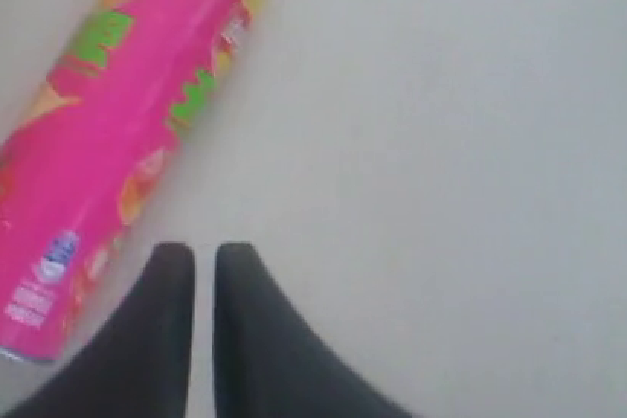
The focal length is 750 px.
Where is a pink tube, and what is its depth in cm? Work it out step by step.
Position in the image: (102, 135)
Endpoints: (46, 81), (167, 158)
Apparent size = √((167 - 46)² + (158 - 81)²) = 143 px
Physical size ≈ 5.7 cm
Distance from the camera = focal length · physical size / apparent size = 750 · 5.7 / 143 = 29.9 cm
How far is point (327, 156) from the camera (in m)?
0.362
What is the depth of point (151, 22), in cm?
29.3
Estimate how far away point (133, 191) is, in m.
0.293
